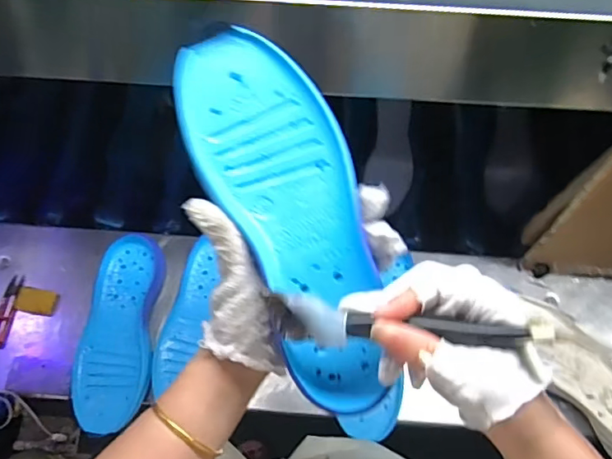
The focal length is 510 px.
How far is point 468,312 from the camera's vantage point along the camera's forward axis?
286 mm

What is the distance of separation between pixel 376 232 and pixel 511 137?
1.820ft

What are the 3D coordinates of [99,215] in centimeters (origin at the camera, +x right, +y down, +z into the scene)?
(-33.7, -2.1, 82.0)

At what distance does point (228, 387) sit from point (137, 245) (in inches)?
15.95

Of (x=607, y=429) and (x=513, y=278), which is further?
(x=513, y=278)

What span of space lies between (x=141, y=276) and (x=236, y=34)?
1.488ft

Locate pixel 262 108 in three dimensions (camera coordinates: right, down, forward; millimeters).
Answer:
(-29, -80, 339)

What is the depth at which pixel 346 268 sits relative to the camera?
0.34m

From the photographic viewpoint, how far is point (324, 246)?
34.3 centimetres

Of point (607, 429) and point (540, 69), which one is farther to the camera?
point (540, 69)

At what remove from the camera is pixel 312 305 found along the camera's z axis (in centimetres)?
30.4

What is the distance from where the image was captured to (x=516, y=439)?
0.954ft

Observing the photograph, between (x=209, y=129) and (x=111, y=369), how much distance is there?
17.53 inches

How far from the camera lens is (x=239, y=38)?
1.069ft

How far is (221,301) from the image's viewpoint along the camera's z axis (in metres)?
0.34

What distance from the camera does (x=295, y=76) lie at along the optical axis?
33.5 centimetres

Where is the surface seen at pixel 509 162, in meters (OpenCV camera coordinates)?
(0.321, -0.105, 0.805)

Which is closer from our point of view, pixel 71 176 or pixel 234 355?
pixel 234 355

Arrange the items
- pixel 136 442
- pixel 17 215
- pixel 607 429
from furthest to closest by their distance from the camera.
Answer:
pixel 17 215 > pixel 607 429 > pixel 136 442

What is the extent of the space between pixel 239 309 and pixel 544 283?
0.55 m

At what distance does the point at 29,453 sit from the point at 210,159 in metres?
0.56

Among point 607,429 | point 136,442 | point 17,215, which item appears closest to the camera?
point 136,442

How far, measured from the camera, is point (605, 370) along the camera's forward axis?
0.65 m
